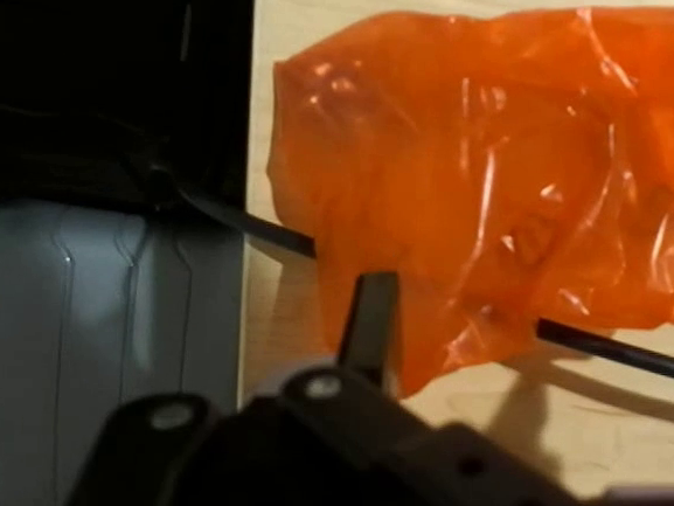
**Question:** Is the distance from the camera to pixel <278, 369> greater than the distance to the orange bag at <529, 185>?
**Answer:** yep

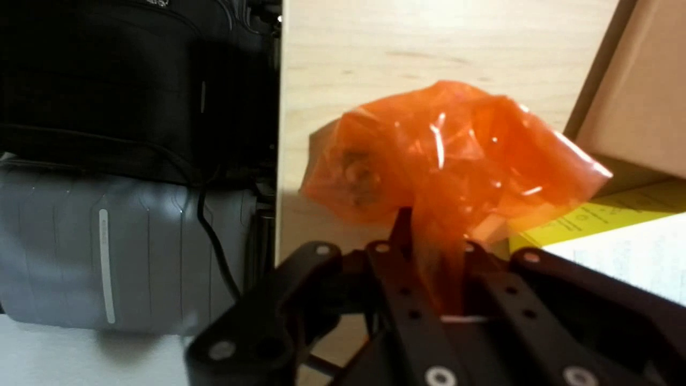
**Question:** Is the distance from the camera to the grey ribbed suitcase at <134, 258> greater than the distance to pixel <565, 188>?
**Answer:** yep

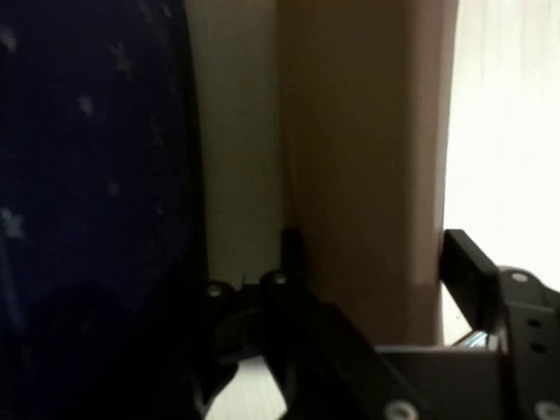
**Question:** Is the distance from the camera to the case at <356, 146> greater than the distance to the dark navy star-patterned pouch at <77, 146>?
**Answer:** yep

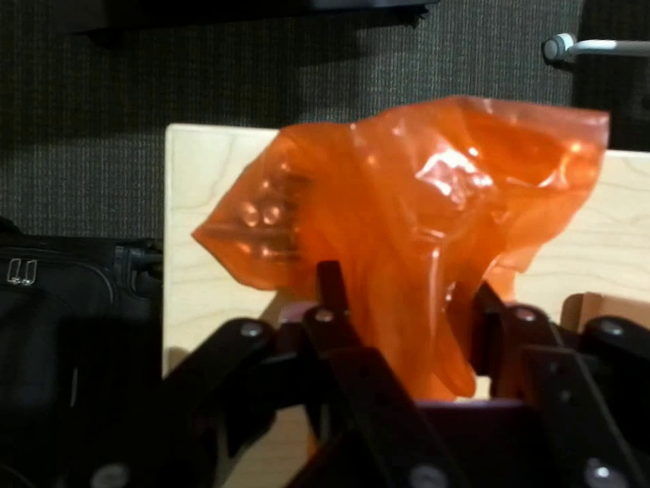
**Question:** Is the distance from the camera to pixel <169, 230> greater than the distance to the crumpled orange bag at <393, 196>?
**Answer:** yep

